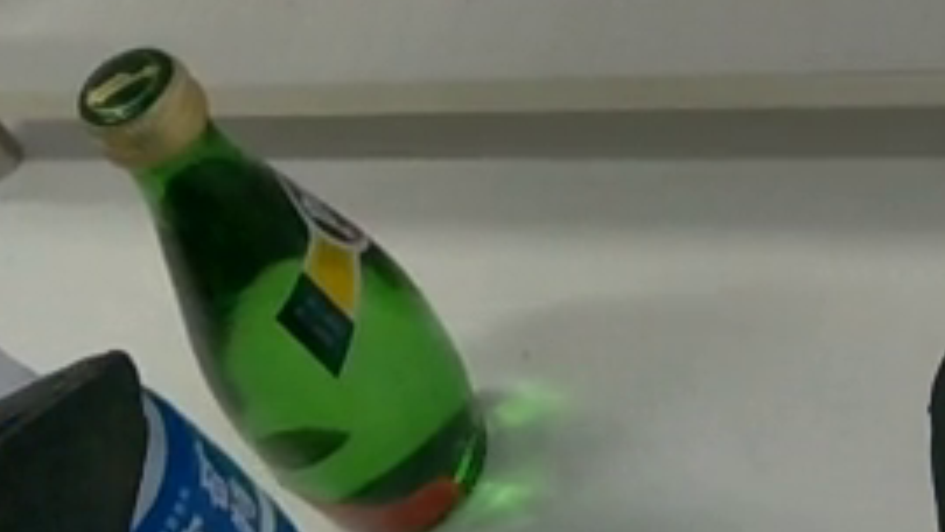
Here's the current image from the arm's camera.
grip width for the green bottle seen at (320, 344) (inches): 2.1
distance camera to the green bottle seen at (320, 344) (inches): 14.5
